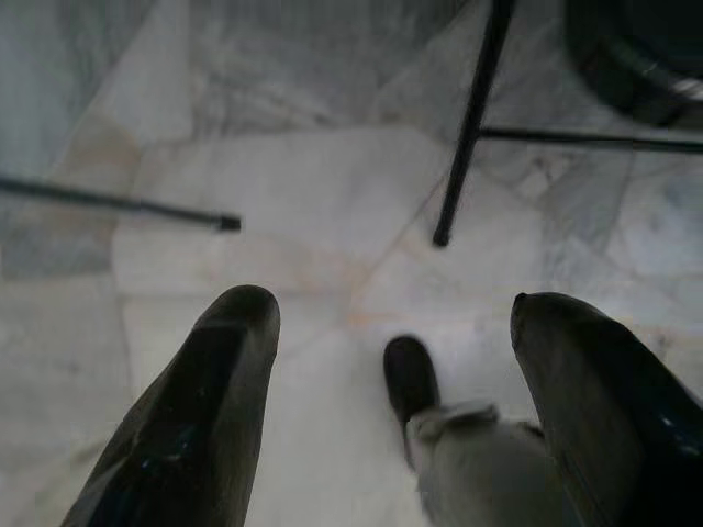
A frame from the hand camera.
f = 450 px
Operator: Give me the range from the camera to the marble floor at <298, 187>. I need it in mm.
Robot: 692mm
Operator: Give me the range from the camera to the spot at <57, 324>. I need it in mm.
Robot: 667mm
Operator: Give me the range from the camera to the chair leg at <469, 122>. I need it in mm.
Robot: 512mm
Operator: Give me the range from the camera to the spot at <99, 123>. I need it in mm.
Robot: 741mm
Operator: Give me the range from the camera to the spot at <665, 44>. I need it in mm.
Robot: 244mm
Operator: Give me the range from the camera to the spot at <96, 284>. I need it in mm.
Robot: 675mm
